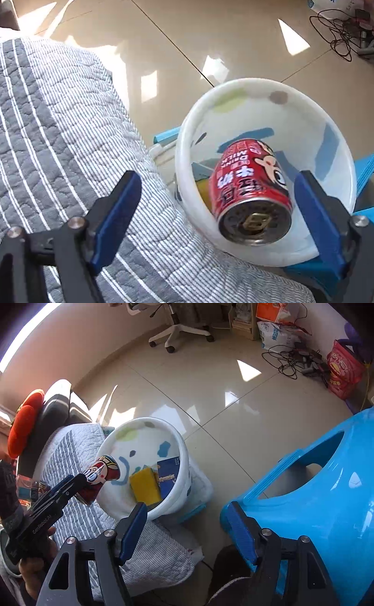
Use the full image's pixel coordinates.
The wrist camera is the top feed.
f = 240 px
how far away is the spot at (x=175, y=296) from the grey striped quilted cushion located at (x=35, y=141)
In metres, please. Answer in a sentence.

The straight-line distance between the grey striped quilted cushion located at (x=35, y=141) and the spot at (x=175, y=296) is 0.197 m.

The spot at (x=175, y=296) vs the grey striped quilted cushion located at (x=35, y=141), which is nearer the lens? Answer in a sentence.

Looking at the spot at (x=175, y=296) and the grey striped quilted cushion located at (x=35, y=141), what sits nearer the lens is the spot at (x=175, y=296).

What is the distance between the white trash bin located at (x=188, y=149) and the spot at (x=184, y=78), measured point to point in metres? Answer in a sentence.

The white trash bin located at (x=188, y=149) and the spot at (x=184, y=78) sit about 0.469 m from each other.

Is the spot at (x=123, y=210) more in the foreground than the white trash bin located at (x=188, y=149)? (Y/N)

Y

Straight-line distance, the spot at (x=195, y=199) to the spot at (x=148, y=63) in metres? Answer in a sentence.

The distance of the spot at (x=195, y=199) from the spot at (x=148, y=63) is about 0.538 m.

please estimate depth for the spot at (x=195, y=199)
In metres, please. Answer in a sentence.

From where the picture was taken, the spot at (x=195, y=199) is about 0.170 m away.

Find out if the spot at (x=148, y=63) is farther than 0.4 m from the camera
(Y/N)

Y

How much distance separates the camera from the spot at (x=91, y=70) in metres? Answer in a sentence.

From the lens, the spot at (x=91, y=70) is about 0.277 m away.

